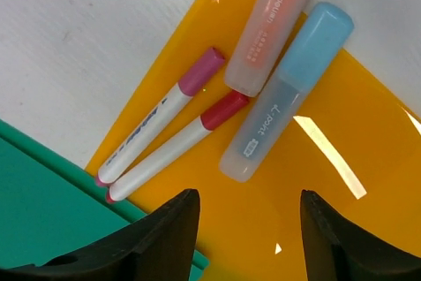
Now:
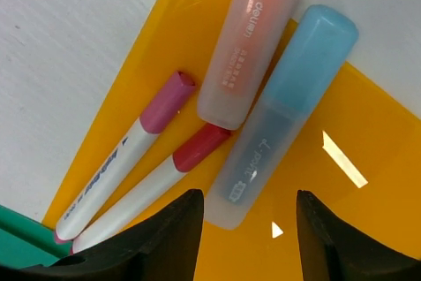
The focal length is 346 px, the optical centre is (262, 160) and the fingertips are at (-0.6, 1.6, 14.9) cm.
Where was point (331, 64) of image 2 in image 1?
[332, 48]
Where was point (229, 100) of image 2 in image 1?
[250, 71]
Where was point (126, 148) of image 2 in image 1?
[165, 107]
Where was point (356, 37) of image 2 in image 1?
[352, 29]
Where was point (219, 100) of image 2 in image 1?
[243, 71]
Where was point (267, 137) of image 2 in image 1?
[278, 103]
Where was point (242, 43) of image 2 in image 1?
[264, 27]
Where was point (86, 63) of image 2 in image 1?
[139, 37]
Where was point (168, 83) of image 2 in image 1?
[203, 56]
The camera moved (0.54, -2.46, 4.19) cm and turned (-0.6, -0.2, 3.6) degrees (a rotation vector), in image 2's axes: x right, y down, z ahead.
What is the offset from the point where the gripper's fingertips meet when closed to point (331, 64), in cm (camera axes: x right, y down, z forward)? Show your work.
Same point in image 1: (332, 48)
Lens distortion: small
Corrected for the turn = (332, 48) rotated by (0.6, 0.2, -3.6) degrees = (326, 40)
Disparity in y = 40 - 64 = -24 px
Pixels from centre = 40 - 160 = -120 px
Depth = (focal length * move down - pixels from centre * move ahead) / disparity = (346 * (-2.46) - (-120) * 4.19) / (-24) = (-851.16 - (-502.8)) / (-24) = -348.36 / (-24) = 14.5 cm
Right of the camera = (x - centre x) * depth / focal length = (331 - 262) * 14.5 / 346 = 2.9 cm
Down from the camera = (y - centre y) * depth / focal length = (64 - 160) * 14.5 / 346 = -4.0 cm
From the fingertips = (right, down, depth) - fingertips = (2.9, -4.0, 14.5) - (-0.6, 1.6, 14.9) = (3.5, -5.6, -0.4) cm
Would closing now pinch that exact spot? no
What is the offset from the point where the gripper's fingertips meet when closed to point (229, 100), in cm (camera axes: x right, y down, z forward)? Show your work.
Same point in image 1: (250, 71)
Lens distortion: small
Corrected for the turn = (250, 71) rotated by (0.6, 0.2, -3.6) degrees = (245, 68)
Disparity in y = 68 - 100 = -32 px
Pixels from centre = 68 - 160 = -92 px
Depth = (focal length * move down - pixels from centre * move ahead) / disparity = (346 * (-2.46) - (-92) * 4.19) / (-32) = (-851.16 - (-385.48)) / (-32) = -465.68 / (-32) = 14.6 cm
Right of the camera = (x - centre x) * depth / focal length = (229 - 262) * 14.6 / 346 = -1.4 cm
Down from the camera = (y - centre y) * depth / focal length = (100 - 160) * 14.6 / 346 = -2.5 cm
From the fingertips = (right, down, depth) - fingertips = (-1.4, -2.5, 14.6) - (-0.6, 1.6, 14.9) = (-0.8, -4.1, -0.3) cm
Would closing now pinch that exact spot? no
